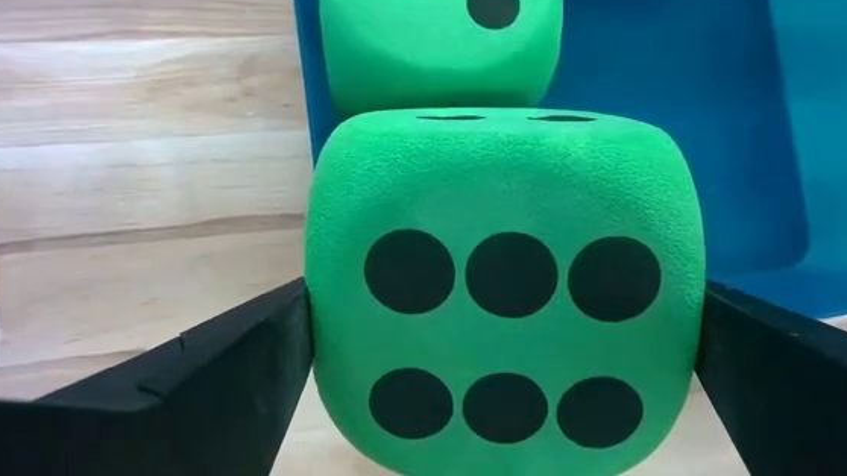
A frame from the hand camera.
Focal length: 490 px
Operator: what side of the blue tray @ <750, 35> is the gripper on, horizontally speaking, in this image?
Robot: left
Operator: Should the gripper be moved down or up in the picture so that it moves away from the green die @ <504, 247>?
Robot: down
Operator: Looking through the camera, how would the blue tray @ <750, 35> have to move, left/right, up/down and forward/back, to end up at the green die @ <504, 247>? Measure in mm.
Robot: 145 to the left, 97 down and 165 back
